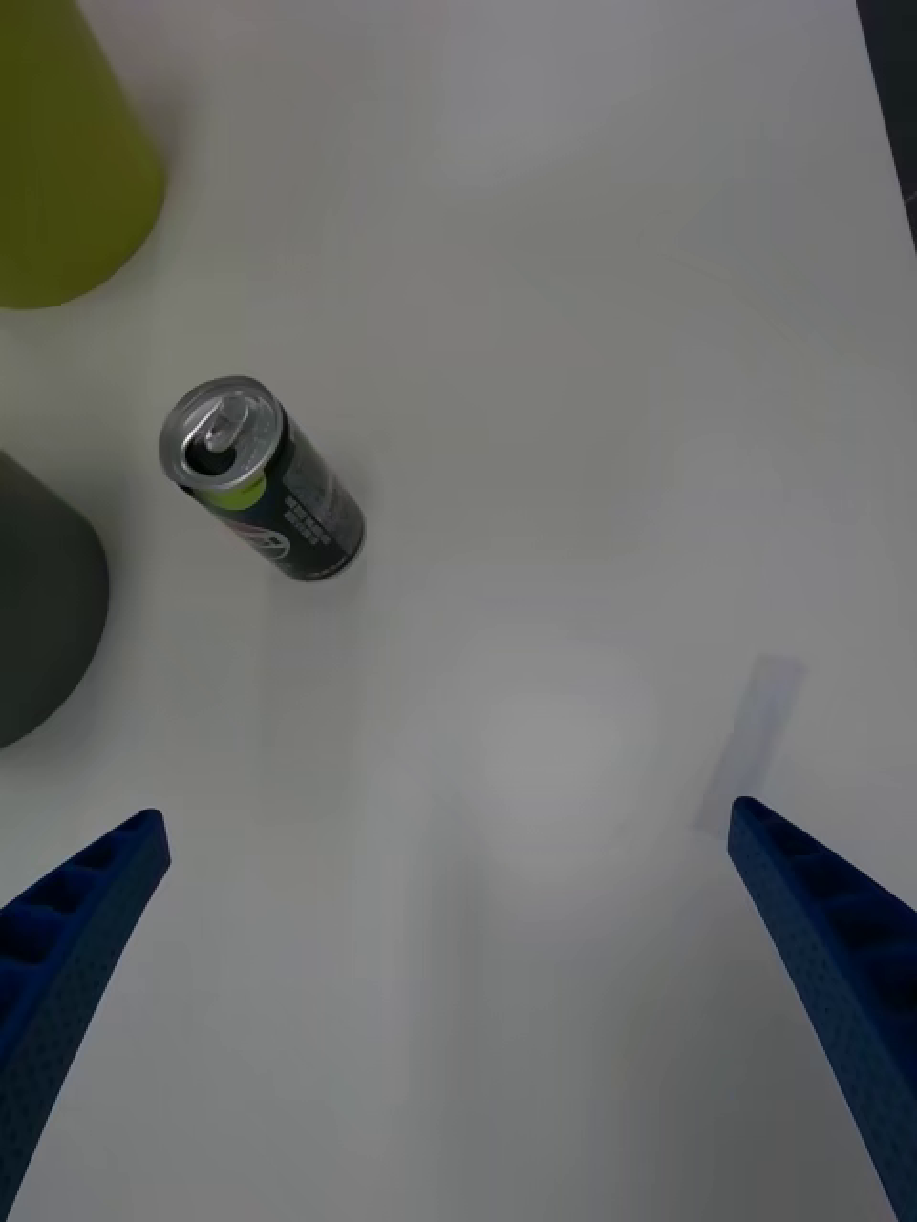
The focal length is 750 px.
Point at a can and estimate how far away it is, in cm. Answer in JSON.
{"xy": [239, 451], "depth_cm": 29.2}
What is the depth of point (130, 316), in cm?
46.4
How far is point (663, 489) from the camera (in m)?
0.35
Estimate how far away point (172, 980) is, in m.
0.34
